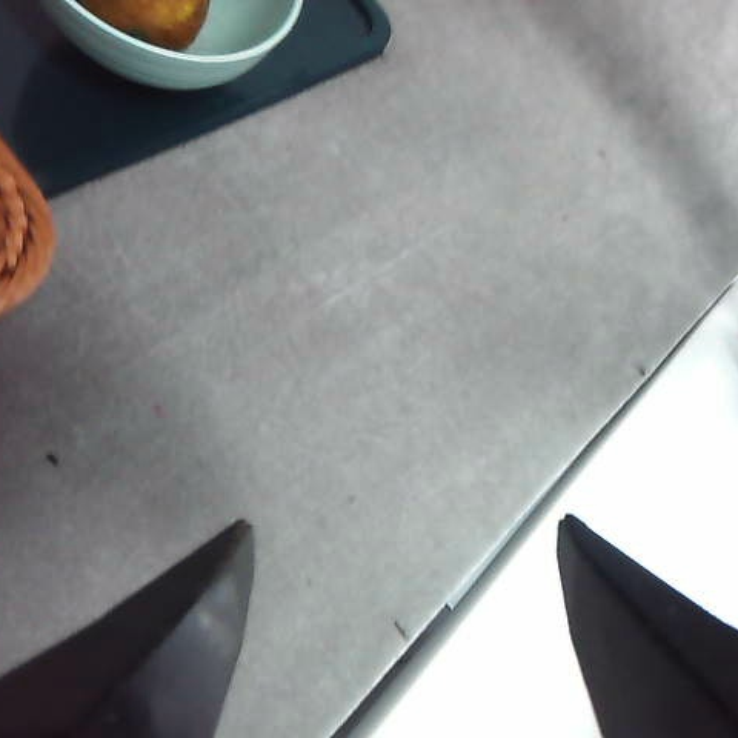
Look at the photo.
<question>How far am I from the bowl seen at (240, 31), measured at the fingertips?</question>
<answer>31.3 cm</answer>
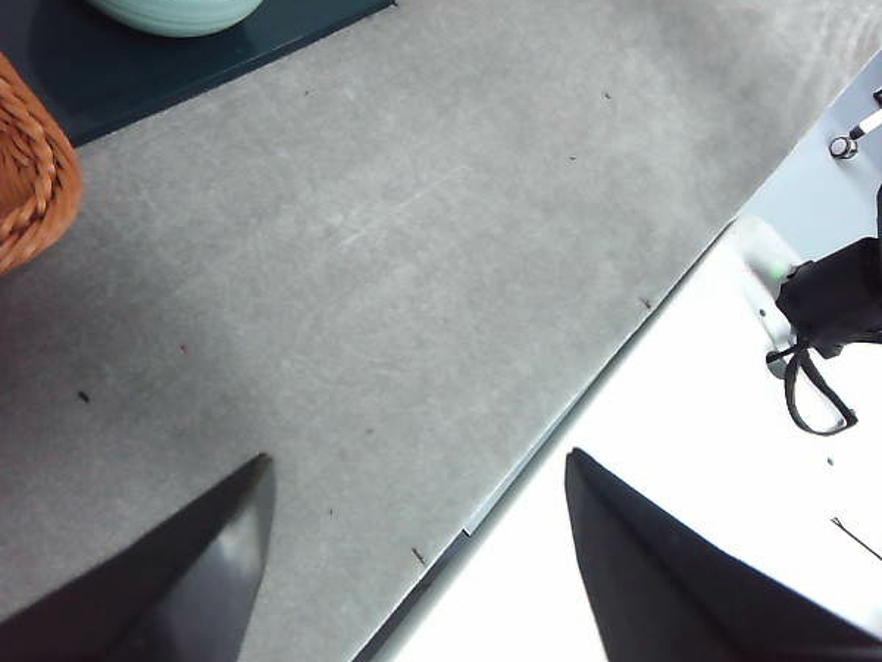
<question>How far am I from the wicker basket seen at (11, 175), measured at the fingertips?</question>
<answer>20.6 cm</answer>
